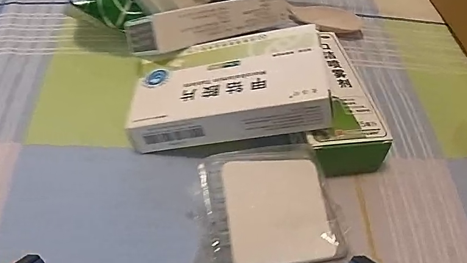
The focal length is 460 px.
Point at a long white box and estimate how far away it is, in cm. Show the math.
Pixel: (206, 22)
Endpoints: (206, 3), (215, 41)
Apparent span = sqrt((215 - 206)^2 + (41 - 3)^2) = 39 px
Real span ≈ 2.9 cm
Depth = focal length * real span / apparent span = 460 * 2.9 / 39 = 34.2 cm
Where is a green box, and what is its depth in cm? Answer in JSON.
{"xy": [356, 133], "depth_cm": 27.3}
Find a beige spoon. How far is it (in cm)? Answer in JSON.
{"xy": [331, 18], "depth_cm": 39.3}
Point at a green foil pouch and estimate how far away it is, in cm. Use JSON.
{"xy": [105, 2], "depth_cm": 33.8}
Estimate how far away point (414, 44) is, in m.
0.385
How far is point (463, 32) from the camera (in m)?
0.385
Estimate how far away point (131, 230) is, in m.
0.259
